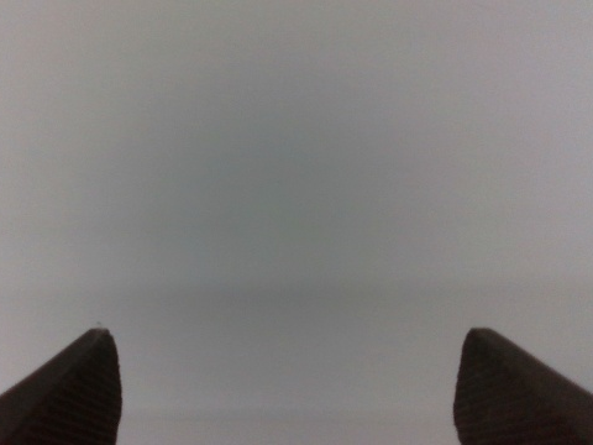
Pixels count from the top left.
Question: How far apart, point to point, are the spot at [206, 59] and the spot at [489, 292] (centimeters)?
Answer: 36.9 centimeters

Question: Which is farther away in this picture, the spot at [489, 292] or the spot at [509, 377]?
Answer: the spot at [489, 292]

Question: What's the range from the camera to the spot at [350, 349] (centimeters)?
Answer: 61.3 centimeters

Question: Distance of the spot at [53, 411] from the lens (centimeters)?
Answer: 8.4 centimeters

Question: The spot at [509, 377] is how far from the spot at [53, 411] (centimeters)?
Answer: 7.6 centimeters

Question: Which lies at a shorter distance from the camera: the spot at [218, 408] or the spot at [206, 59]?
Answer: the spot at [206, 59]

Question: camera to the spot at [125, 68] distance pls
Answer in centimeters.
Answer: 53.8 centimeters

